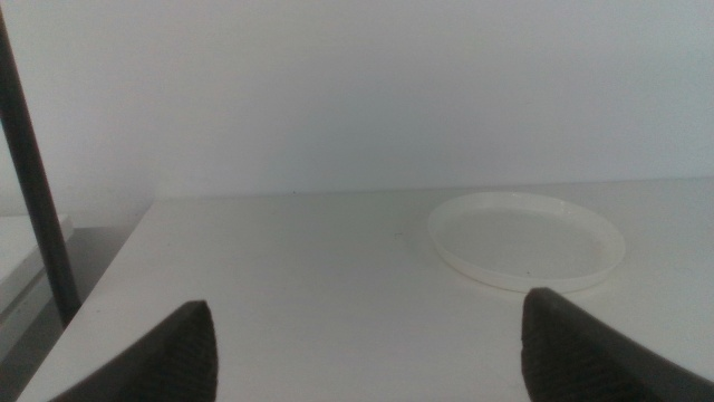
(1) Is the dark pole at a distance of less than 20 centimetres from the tips of the gripper fingers? True or false?
Solution: false
